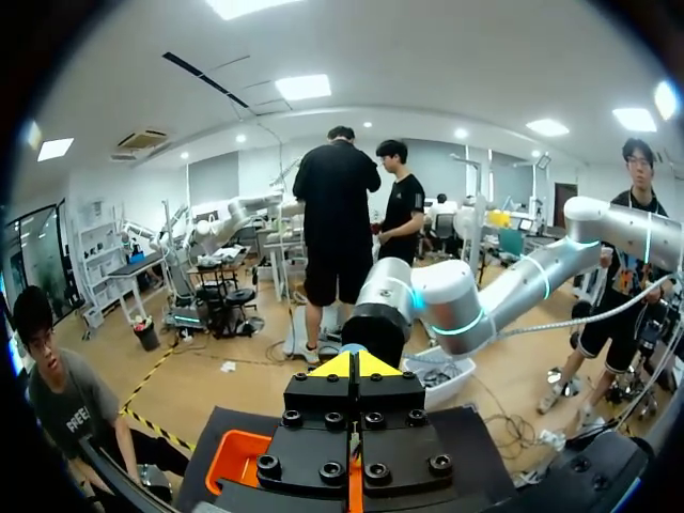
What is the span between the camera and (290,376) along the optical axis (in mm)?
1539

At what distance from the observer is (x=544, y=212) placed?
11.042 feet

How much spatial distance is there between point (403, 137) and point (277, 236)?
3566 mm

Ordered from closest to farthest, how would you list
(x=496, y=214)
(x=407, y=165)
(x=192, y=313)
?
(x=192, y=313), (x=496, y=214), (x=407, y=165)

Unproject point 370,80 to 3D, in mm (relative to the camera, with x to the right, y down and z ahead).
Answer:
(204, -2137, 1945)

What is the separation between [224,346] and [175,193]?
483.7 cm

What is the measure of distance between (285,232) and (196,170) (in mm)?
4103

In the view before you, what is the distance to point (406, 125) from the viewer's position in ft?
11.289

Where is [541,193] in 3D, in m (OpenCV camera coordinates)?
(5.434, -2.105, 4.589)

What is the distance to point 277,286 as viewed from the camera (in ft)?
8.791

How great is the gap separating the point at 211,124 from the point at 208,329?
9.805ft

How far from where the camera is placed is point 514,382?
123.9 centimetres

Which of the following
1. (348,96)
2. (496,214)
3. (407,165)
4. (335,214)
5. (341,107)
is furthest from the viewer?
(407,165)

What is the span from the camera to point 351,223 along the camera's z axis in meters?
1.251

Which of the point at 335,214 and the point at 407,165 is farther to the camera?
the point at 407,165

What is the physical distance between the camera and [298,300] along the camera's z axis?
8.400 feet

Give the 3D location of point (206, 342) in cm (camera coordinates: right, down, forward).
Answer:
(-144.6, 75.0, 182.7)

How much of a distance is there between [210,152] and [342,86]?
351.4 centimetres

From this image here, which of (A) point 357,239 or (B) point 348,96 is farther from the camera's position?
(B) point 348,96

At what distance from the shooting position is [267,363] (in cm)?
165.3

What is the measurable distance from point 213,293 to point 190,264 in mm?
523

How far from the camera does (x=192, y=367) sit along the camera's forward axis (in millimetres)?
1466

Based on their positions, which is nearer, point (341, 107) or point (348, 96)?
point (348, 96)
